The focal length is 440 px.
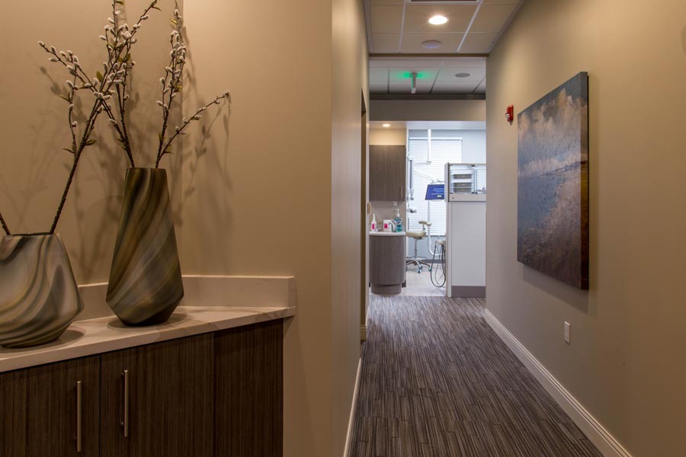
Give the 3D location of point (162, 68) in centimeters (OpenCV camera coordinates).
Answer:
(-58, -52, 141)

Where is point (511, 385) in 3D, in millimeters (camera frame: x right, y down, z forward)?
(1061, 989, 2750)

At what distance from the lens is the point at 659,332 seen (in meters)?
1.60

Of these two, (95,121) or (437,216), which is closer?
(95,121)

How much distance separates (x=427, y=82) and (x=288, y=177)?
4.90 metres

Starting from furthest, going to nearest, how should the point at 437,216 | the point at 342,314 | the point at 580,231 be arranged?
the point at 437,216 → the point at 580,231 → the point at 342,314

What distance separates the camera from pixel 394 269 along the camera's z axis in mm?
5492

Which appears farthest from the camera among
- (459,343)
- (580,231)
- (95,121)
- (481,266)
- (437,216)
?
(437,216)

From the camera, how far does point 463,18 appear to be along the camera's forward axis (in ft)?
11.1

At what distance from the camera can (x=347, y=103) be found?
1853 mm

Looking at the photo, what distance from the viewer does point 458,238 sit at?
17.3 feet

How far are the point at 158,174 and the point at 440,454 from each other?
5.54 feet

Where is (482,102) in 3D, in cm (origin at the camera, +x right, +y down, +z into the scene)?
(205, -185, 638)

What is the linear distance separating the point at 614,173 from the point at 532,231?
91 centimetres

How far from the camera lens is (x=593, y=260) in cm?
208

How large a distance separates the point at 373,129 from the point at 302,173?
594 centimetres

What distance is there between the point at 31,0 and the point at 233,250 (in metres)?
0.87

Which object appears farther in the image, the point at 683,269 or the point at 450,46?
the point at 450,46

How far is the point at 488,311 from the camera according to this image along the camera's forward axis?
13.7 ft

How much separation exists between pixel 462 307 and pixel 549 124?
2.78m

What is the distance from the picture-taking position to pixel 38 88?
46.6 inches

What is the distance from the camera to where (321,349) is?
1.38m

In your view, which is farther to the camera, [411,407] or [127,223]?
[411,407]
